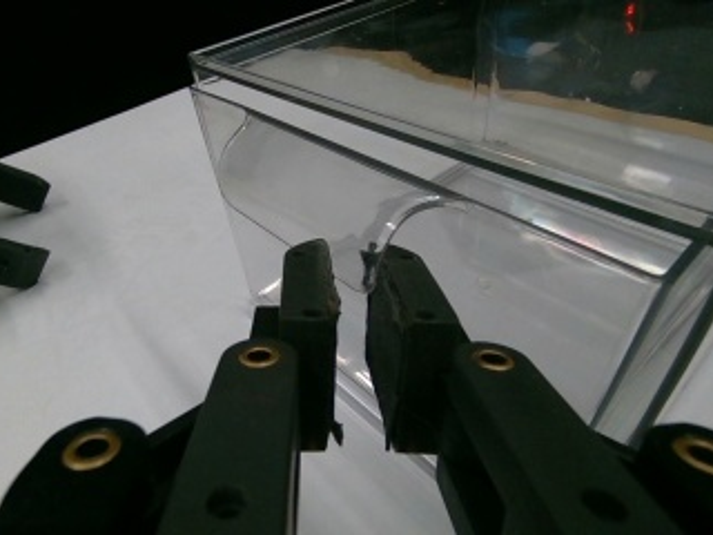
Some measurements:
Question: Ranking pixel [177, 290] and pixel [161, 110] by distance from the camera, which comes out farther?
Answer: Pixel [161, 110].

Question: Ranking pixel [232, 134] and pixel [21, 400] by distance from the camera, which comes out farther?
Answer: Pixel [21, 400].

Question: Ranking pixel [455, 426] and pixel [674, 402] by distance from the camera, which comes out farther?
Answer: Pixel [674, 402].

